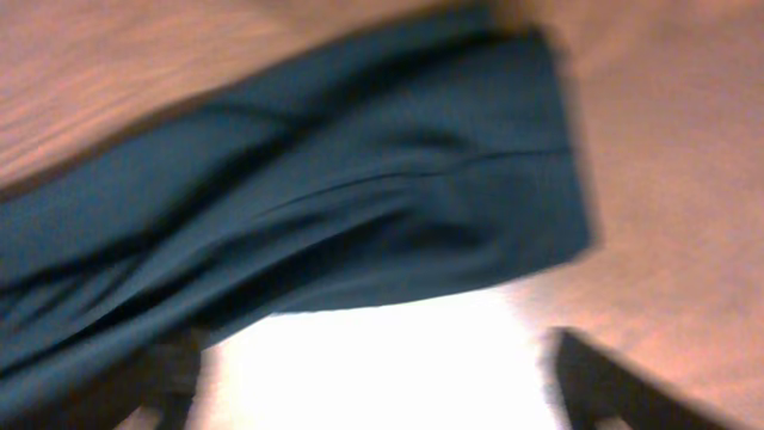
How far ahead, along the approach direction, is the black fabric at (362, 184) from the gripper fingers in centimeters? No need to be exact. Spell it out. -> twelve centimetres
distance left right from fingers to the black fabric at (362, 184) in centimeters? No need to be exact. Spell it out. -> left one centimetre
